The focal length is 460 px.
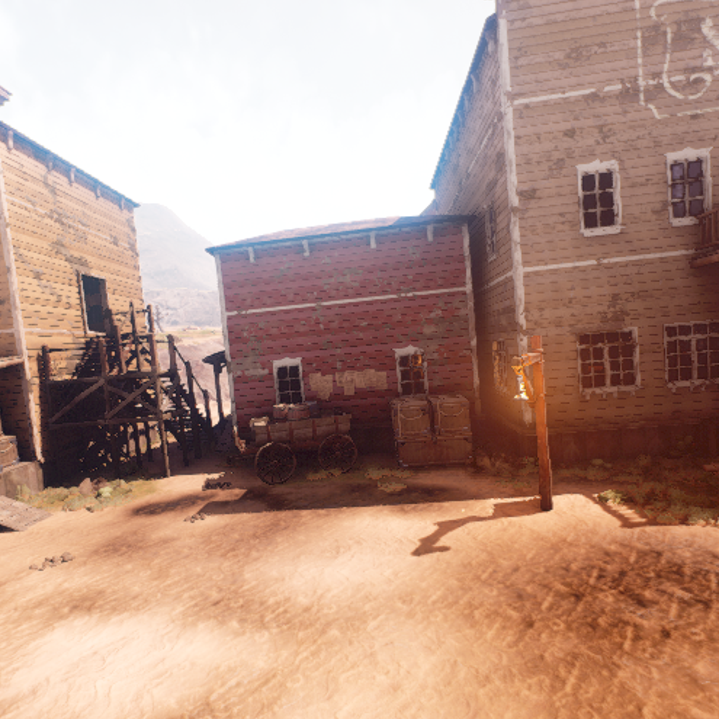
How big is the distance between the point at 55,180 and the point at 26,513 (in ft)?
38.0

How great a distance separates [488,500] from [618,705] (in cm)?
570

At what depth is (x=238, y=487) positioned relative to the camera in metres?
12.4

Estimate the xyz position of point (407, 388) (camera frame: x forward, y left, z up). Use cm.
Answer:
(1615, -159, -104)

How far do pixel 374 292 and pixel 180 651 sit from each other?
11.5m

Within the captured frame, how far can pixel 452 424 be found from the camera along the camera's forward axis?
13004 millimetres

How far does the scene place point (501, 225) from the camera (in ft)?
42.4

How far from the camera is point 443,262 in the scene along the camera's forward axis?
1492cm

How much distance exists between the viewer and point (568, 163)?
39.1ft

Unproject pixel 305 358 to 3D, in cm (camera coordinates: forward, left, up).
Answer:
(1514, 181, 2)

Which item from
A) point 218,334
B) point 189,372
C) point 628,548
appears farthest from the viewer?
point 218,334

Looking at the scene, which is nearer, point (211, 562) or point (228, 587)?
point (228, 587)

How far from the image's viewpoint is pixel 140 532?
9.46 m

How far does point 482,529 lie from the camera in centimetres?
846

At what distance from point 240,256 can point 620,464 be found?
487 inches

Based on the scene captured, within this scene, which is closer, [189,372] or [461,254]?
[461,254]

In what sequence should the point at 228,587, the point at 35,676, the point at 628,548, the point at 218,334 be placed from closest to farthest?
the point at 35,676 → the point at 228,587 → the point at 628,548 → the point at 218,334

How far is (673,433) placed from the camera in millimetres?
12094

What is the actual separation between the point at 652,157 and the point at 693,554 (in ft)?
30.2

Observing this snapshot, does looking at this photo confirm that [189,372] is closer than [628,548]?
No

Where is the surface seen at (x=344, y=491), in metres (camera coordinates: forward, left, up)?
(11.34, 0.39, -3.29)

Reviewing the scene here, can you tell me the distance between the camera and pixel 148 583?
715 cm

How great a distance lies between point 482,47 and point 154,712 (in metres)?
15.6
